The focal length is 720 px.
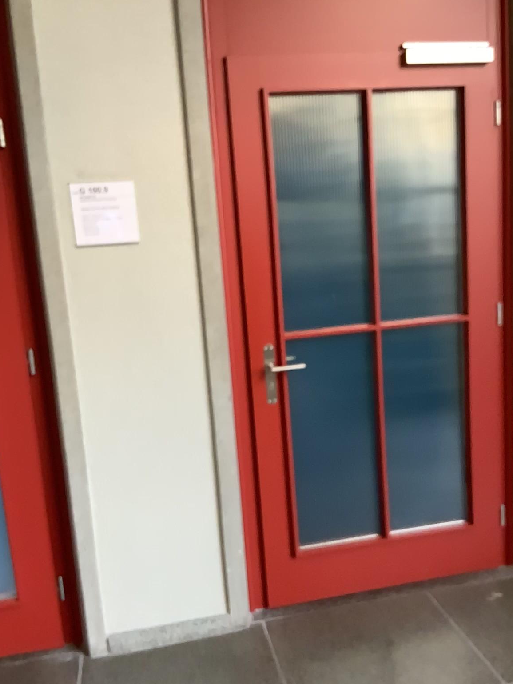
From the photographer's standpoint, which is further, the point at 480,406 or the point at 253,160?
the point at 480,406

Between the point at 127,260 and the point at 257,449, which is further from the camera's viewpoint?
the point at 257,449

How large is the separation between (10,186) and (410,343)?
168 centimetres

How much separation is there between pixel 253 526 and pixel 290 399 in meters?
0.53

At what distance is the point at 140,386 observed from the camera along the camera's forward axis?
8.51ft

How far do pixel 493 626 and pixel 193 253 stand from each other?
5.76 feet

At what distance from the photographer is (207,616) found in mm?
2761

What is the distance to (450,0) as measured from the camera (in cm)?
268

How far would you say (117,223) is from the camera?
2497 millimetres

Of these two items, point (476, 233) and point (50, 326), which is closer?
point (50, 326)

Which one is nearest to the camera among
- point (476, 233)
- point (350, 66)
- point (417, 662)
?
point (417, 662)

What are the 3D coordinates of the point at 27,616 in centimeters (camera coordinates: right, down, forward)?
(-86, 103, 270)

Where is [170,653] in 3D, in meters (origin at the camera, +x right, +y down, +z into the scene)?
(-0.32, 1.14, 2.63)

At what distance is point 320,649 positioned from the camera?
8.43ft

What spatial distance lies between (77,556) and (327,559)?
989 millimetres

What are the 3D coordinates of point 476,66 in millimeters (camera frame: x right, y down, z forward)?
(832, -1038, 2708)

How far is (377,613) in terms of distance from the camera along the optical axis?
2.78 m

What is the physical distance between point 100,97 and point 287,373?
117cm

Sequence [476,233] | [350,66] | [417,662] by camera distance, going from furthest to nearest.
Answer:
[476,233]
[350,66]
[417,662]

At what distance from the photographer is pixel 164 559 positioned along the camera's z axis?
269cm

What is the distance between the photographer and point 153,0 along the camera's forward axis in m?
2.42

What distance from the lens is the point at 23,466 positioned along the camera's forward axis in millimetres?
2626

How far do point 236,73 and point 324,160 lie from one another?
0.43 m
